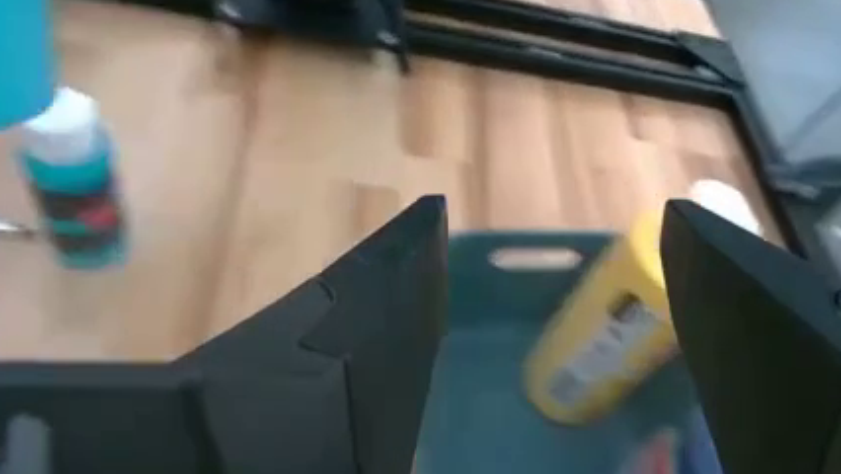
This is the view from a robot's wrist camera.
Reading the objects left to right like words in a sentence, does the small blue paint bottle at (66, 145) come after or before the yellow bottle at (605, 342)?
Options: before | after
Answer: before
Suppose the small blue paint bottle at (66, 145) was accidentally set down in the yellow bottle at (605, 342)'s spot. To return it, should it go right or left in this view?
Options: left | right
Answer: left
